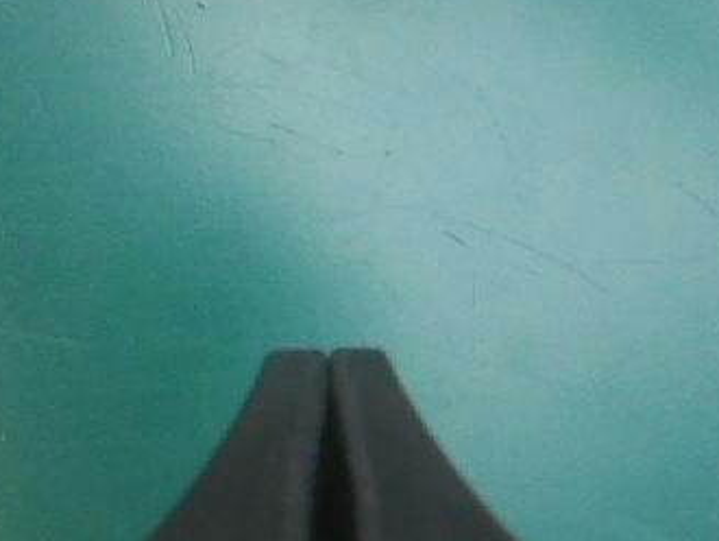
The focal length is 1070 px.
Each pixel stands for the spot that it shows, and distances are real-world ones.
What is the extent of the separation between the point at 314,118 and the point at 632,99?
9.3 cm

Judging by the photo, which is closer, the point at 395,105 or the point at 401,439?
the point at 401,439

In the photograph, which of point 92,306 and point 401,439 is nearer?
point 401,439

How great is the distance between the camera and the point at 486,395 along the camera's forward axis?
31.3cm

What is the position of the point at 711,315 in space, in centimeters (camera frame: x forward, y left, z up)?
(31.8, -10.1, -1.2)

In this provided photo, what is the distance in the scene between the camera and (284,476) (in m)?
0.091

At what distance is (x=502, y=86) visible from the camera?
1.013 ft

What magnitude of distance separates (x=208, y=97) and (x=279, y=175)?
0.100ft

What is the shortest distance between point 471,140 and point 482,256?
3.3cm

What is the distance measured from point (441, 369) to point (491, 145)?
6.6 cm

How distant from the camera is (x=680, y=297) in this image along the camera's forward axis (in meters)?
0.317

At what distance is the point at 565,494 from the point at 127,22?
0.597 ft

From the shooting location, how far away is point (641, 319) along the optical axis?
12.46 inches

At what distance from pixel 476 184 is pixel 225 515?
0.233 meters

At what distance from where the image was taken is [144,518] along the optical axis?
0.306 meters

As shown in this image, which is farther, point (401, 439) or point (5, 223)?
point (5, 223)

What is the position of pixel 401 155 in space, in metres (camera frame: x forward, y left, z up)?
(0.307, -0.012, 0.033)

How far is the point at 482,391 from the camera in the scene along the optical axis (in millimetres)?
313

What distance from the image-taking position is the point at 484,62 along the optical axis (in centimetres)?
30.8

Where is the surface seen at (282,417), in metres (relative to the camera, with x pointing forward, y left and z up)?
(0.100, 0.007, -0.013)

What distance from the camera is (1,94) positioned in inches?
11.71
